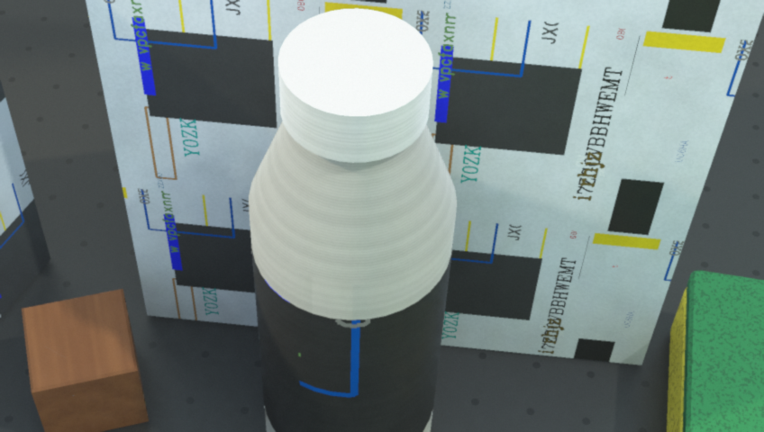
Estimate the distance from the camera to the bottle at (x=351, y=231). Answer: 0.258 m.
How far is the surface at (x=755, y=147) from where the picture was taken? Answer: 0.423 m.
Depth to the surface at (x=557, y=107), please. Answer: 0.290 m.
